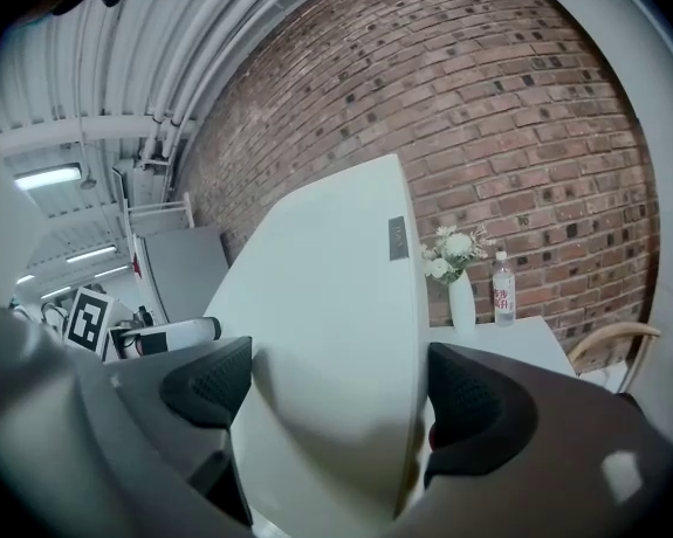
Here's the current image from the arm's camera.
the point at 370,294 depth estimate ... 0.088 meters.
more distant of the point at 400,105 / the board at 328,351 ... The point at 400,105.
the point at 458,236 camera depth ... 0.377 meters.
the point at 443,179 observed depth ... 0.437 meters.
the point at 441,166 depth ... 0.426 meters.
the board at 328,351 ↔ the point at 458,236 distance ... 0.440 meters.
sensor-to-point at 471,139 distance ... 0.356 meters.
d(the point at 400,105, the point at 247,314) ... 0.684 meters.
